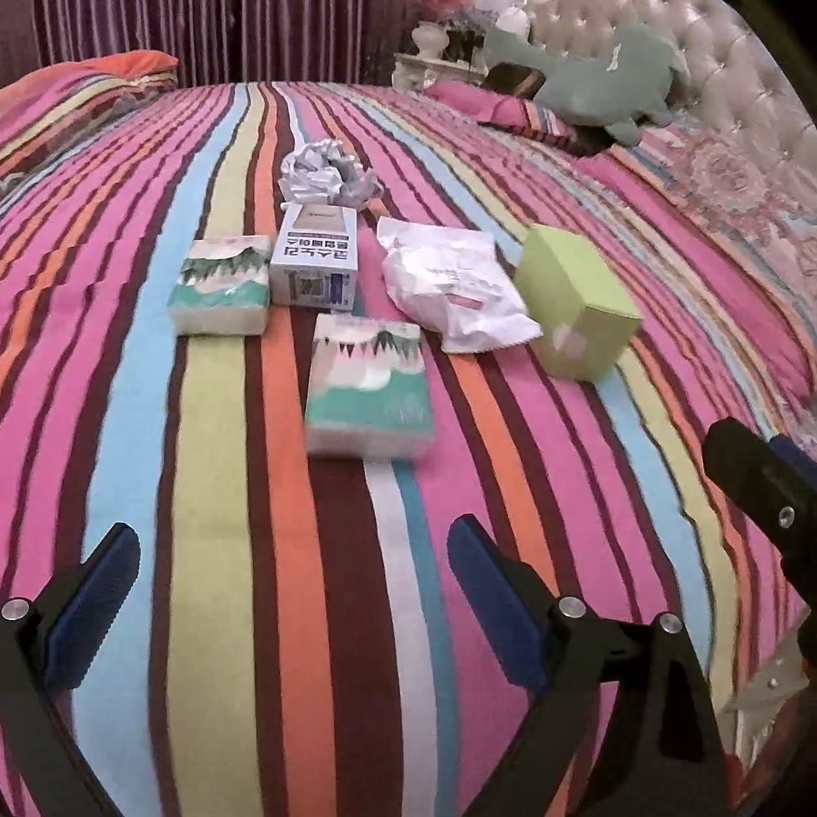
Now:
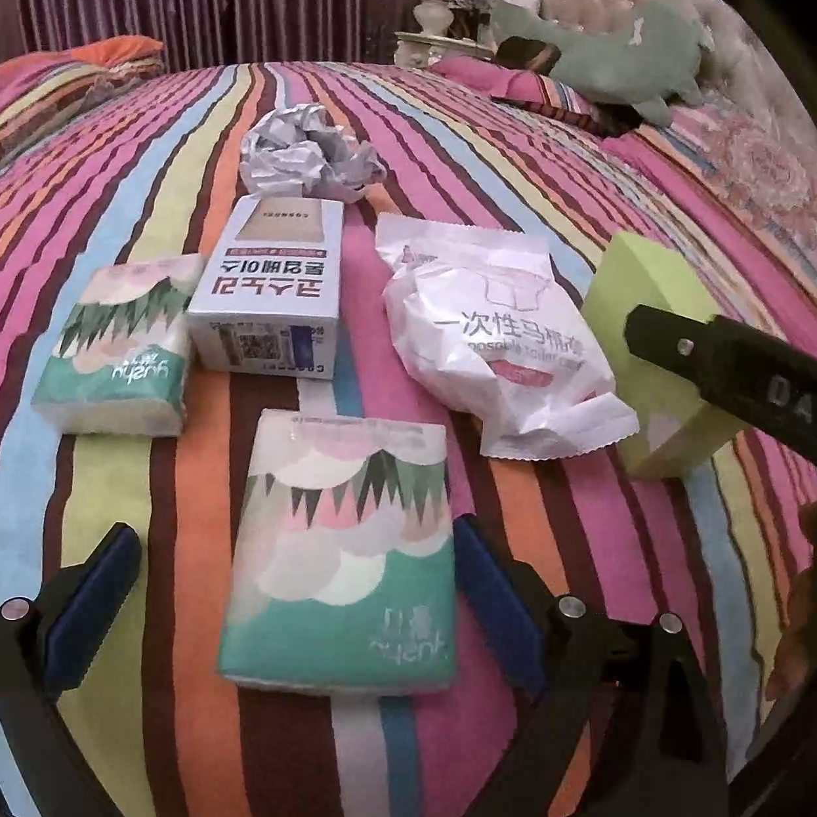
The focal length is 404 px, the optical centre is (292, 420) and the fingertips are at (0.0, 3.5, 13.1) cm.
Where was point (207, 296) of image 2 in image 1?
[281, 256]
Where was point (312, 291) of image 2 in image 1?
[342, 256]
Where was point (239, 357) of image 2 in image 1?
[297, 294]
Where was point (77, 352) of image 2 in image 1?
[196, 282]
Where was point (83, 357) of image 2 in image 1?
[202, 285]
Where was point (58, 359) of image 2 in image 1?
[183, 286]
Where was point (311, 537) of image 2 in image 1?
[351, 361]
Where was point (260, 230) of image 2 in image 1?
[307, 223]
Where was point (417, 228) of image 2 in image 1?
[404, 227]
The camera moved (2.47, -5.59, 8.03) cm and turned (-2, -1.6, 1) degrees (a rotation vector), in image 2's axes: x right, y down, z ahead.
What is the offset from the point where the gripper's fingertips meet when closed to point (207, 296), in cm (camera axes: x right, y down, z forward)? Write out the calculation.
In image 1: (281, 256)
Lens distortion: small
Corrected for the turn = (281, 256) rotated by (2, 1.6, -1) degrees = (289, 240)
Shift in x = 289 − 207 = 82 px
Pixels from centre = 289 − 292 = -3 px
Depth = (focal length × move right − pixels from centre × move ahead) ÷ shift = (404 × 2.47 − (-3) × 8.03) ÷ 82 = (997.88 − (-24.09)) ÷ 82 = 1021.97 ÷ 82 = 12.5 cm
Right of the camera ≈ -2.8 cm
Down from the camera ≈ -4.0 cm
From the fingertips = (right, down, depth) − fingertips = (-2.8, -4.0, 12.5) − (0.0, 3.5, 13.1) = (-2.8, -7.5, -0.6) cm
If I closed now, would that point be between the fingertips? no
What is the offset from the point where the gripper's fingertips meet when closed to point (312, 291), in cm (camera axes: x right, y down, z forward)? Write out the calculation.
In image 1: (342, 256)
Lens distortion: too large to triangulate
Depth by eye ≈ 12.0 cm
Right of the camera ≈ 0.6 cm
Down from the camera ≈ -4.0 cm
From the fingertips = (right, down, depth) − fingertips = (0.6, -4.0, 12.0) − (0.0, 3.5, 13.1) = (0.6, -7.5, -1.1) cm
If I closed now, would that point be between the fingertips? no
